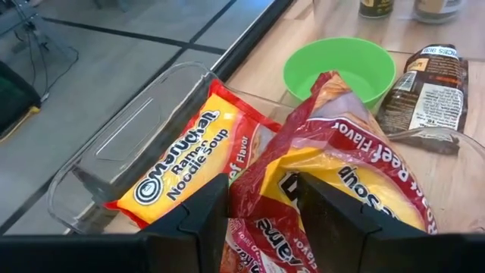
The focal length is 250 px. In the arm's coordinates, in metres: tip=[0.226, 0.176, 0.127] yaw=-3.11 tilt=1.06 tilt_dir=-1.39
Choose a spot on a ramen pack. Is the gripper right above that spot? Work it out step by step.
Ramen pack: pixel (334, 174)
Spot straight below the gripper: (266, 181)
Offset right in the image ≈ 0.029 m
Offset up in the image ≈ -0.001 m
Image right, in the arm's axes = (cos(yaw), sin(yaw)) = (cos(-3.11), sin(-3.11)) = (-1.000, -0.032)
Image up, in the arm's axes = (-sin(yaw), cos(yaw)) = (0.032, -1.000)
Move = offset right · image right + offset up · image up = 0.029 · (-1.000, -0.032) + (-0.001) · (0.032, -1.000) = (-0.029, 0.000) m
Goal = tip + move = (0.226, 0.176) + (-0.029, 0.000) = (0.197, 0.176) m
Length of the move = √((-0.029)² + 0.000²) = 0.029 m
Lined up (within 0.02 m)? 0.029 ≥ 0.02, so no
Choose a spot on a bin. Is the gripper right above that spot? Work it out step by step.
Bin: pixel (128, 144)
Spot straight below the gripper: (266, 181)
Offset right in the image ≈ -0.139 m
Offset up in the image ≈ 0.090 m
Image right, in the arm's axes = (cos(yaw), sin(yaw)) = (cos(-3.11), sin(-3.11)) = (-1.000, -0.032)
Image up, in the arm's axes = (-sin(yaw), cos(yaw)) = (0.032, -1.000)
Move = offset right · image right + offset up · image up = -0.139 · (-1.000, -0.032) + 0.090 · (0.032, -1.000) = (0.142, -0.086) m
Goal = tip + move = (0.226, 0.176) + (0.142, -0.086) = (0.368, 0.090) m
Length of the move = √(0.142² + (-0.086)²) = 0.166 m
Lined up (within 0.02 m)? 0.166 ≥ 0.02, so no
